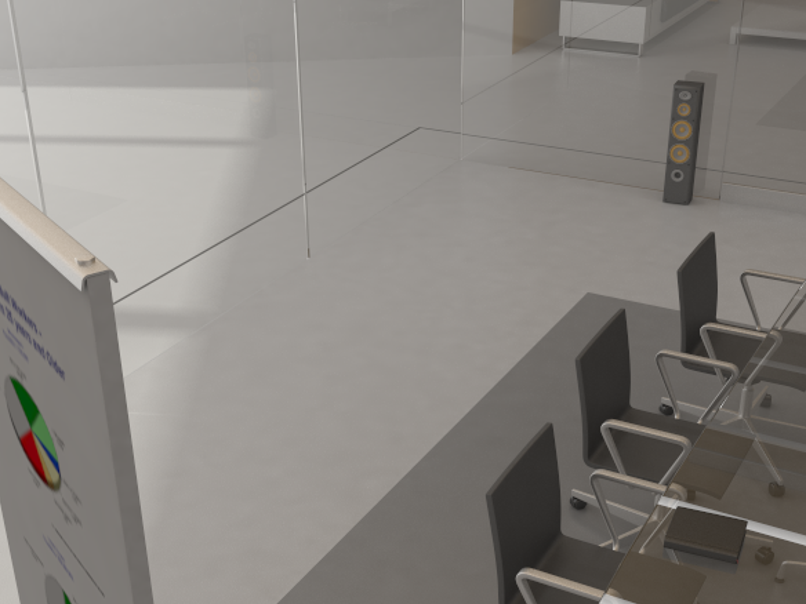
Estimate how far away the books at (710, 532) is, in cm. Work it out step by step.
Opposite edges: (667, 527), (743, 543)
Physical span ≈ 19.8 cm
Span in pixels = √((743 − 667)² + (543 − 527)²) = 78 px
Focal length ≈ 1220 px
Depth = focal length × physical span ÷ span in pixels = 1220 × 19.8 ÷ 78 = 309.7 cm
